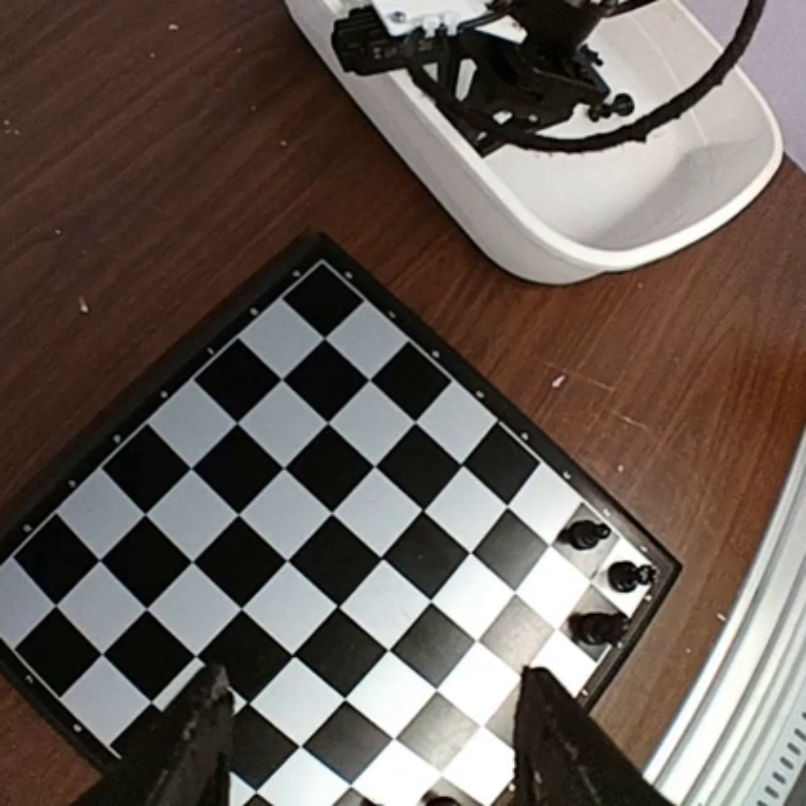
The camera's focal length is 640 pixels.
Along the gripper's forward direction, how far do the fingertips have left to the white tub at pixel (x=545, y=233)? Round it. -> About 24 cm, forward only.
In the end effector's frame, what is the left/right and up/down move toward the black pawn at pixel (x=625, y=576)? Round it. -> Shift 13 cm to the right and 14 cm down.
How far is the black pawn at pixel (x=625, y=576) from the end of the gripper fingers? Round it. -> Something like 26 cm.
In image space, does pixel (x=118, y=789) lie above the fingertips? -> No.
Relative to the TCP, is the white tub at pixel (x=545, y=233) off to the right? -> Yes
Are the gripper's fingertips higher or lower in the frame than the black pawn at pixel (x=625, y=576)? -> The gripper's fingertips are lower in the frame.
